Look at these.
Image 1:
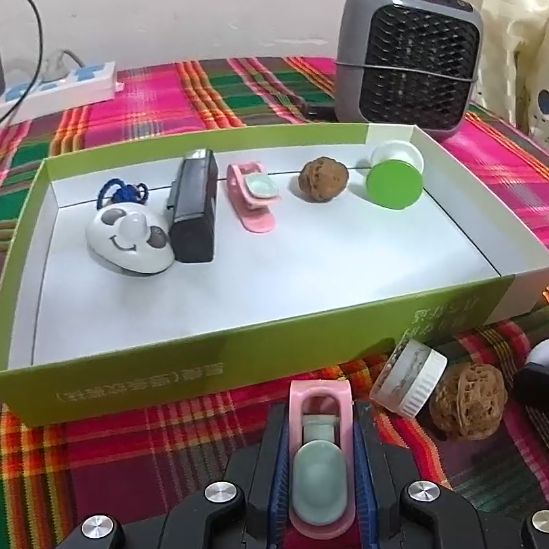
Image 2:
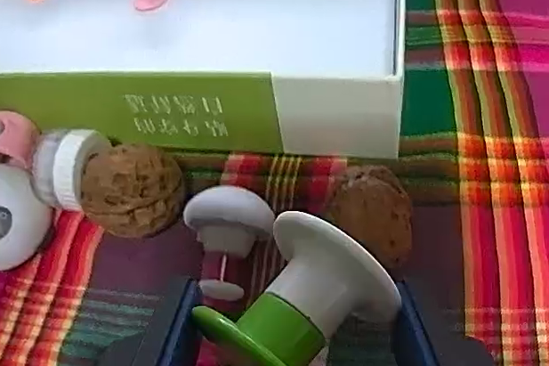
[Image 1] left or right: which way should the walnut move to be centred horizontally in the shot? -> left
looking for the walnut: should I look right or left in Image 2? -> left
